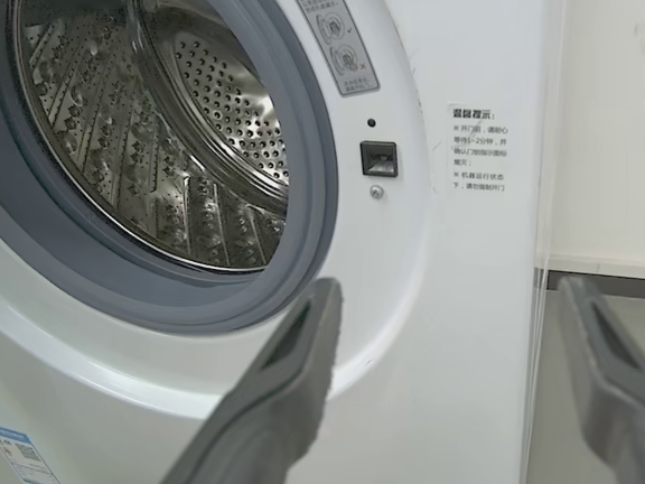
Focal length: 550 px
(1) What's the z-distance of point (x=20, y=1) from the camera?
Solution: 51.1 centimeters
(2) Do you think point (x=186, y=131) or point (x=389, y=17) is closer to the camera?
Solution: point (x=389, y=17)
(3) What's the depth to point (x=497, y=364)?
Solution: 36.0 centimeters
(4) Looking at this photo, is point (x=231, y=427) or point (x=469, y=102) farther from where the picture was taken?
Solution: point (x=469, y=102)
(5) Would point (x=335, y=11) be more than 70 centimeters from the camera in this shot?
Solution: no
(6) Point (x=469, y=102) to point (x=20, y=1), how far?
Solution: 41.4 centimeters
